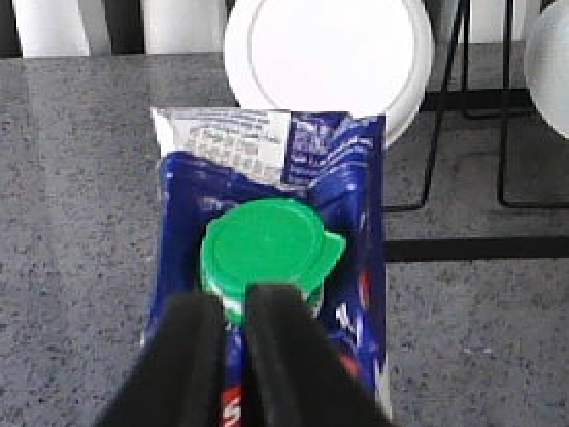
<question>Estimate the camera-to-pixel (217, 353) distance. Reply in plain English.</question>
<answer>Pixel (217, 353) is at a depth of 9.9 centimeters.</answer>
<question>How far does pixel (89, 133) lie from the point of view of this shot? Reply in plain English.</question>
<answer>Along the camera's viewing axis, pixel (89, 133) is 60.0 centimeters out.</answer>
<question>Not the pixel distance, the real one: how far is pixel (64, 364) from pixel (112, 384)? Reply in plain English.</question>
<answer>A straight line from pixel (64, 364) to pixel (112, 384) would be 2.6 centimeters long.</answer>
